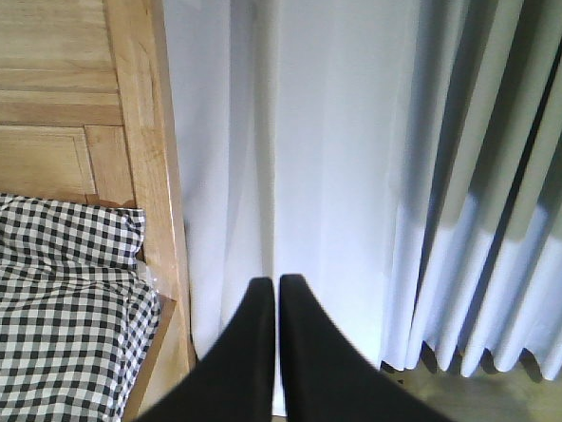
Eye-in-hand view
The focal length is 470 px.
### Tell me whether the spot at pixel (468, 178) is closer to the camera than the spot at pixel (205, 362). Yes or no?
No.

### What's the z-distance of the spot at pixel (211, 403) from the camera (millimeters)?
Around 68 mm.

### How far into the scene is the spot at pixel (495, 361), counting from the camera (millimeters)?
Around 1250 mm.

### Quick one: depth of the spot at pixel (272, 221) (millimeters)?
Around 845 mm.

